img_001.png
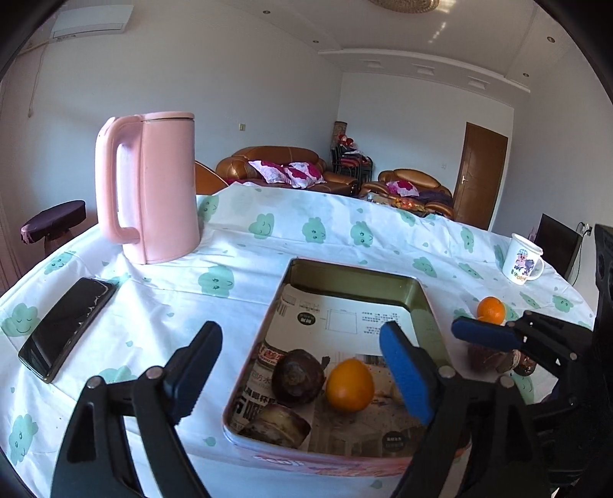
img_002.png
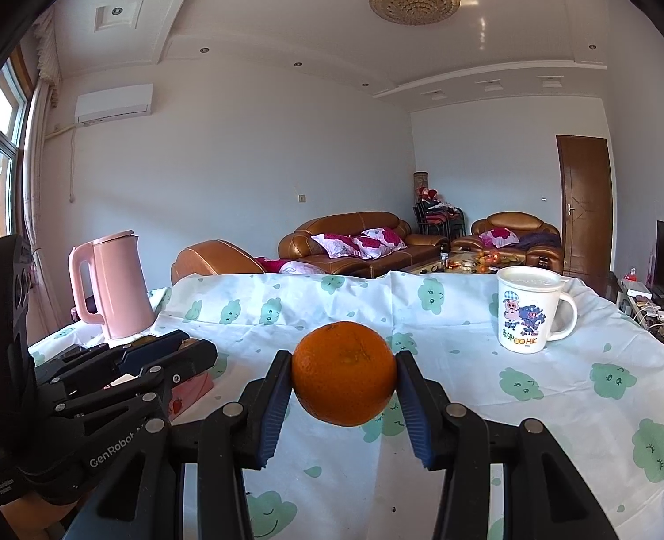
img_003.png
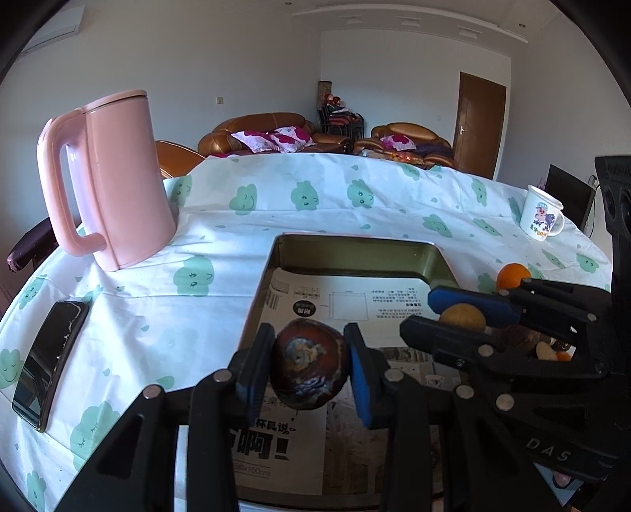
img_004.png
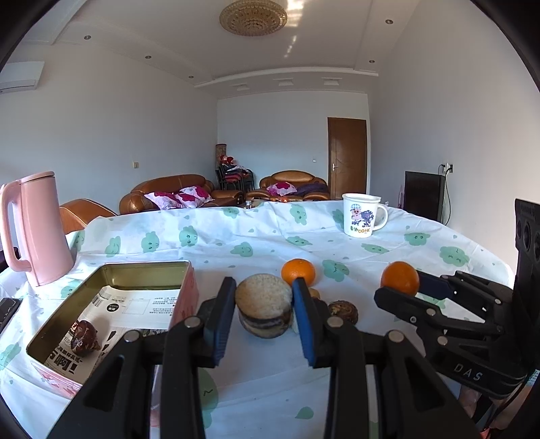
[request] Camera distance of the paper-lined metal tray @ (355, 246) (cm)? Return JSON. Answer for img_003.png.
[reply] {"estimate_cm": 21.4}
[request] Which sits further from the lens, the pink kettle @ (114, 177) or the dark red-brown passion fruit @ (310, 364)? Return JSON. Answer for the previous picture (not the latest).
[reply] {"estimate": "pink kettle"}
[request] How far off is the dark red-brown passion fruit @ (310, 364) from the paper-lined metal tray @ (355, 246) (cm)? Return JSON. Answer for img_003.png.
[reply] {"estimate_cm": 14.3}
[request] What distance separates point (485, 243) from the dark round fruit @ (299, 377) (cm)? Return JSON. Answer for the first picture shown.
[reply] {"estimate_cm": 57.4}
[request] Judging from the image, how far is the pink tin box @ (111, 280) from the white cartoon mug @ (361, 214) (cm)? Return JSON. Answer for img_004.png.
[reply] {"estimate_cm": 51.3}
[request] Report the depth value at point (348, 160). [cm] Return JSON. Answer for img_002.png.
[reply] {"estimate_cm": 355.8}
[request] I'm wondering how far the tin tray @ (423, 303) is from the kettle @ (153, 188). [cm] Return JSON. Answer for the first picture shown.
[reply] {"estimate_cm": 35.4}
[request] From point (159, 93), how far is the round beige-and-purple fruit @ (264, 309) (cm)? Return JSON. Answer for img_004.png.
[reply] {"estimate_cm": 386.1}
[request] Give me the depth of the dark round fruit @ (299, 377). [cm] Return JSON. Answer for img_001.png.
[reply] {"estimate_cm": 14.3}
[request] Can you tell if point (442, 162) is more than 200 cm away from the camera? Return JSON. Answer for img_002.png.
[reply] {"estimate": true}
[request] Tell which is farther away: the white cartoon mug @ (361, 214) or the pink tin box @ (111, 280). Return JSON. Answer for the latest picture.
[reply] {"estimate": "white cartoon mug"}
